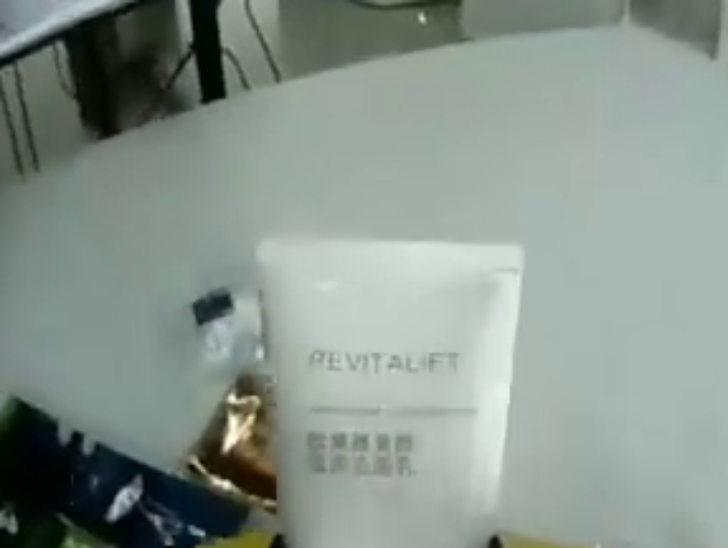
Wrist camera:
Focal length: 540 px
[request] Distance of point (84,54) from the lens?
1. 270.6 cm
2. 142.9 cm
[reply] 2
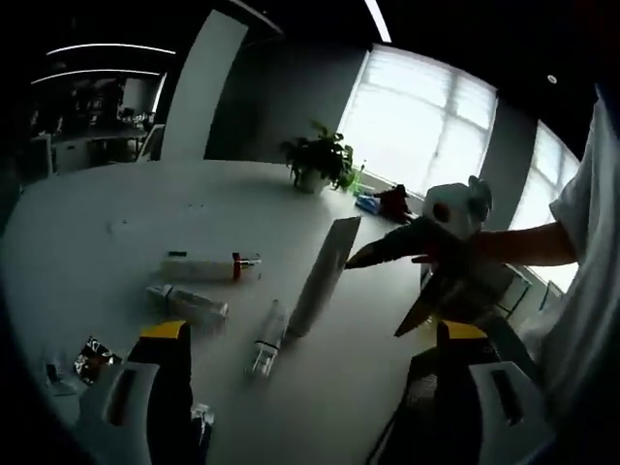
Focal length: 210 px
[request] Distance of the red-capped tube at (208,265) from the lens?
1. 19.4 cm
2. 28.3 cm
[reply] 2
